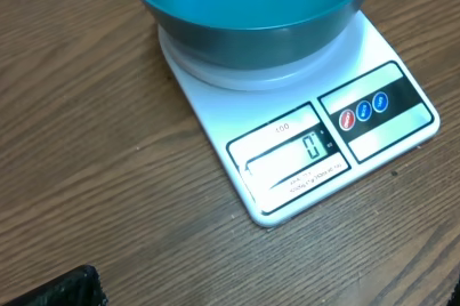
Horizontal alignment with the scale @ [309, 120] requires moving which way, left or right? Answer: right
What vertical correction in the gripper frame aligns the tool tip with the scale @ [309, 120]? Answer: down 0.020 meters
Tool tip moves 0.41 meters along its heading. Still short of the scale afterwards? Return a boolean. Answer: false
